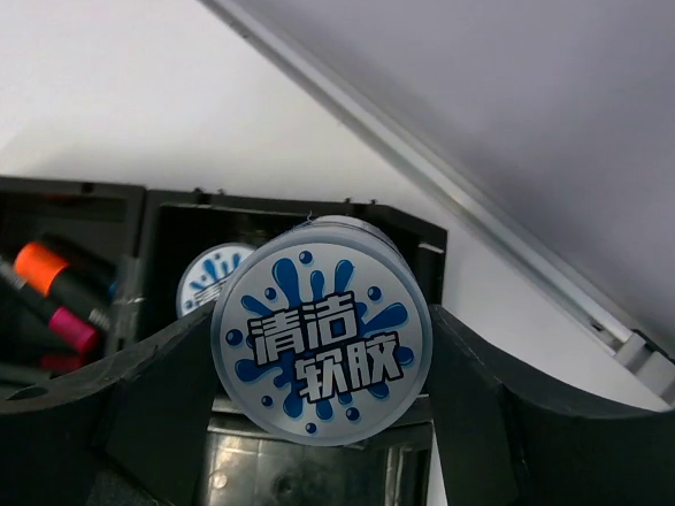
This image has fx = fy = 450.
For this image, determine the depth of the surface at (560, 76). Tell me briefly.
21.5 cm.

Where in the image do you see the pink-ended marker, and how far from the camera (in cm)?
(71, 324), 31.0 cm

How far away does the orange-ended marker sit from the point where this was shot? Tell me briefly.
Somewhere near 30.5 cm.

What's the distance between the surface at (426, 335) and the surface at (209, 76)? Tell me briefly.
That's roughly 31.6 cm.

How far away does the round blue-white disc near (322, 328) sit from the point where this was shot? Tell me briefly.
Maybe 11.4 cm.

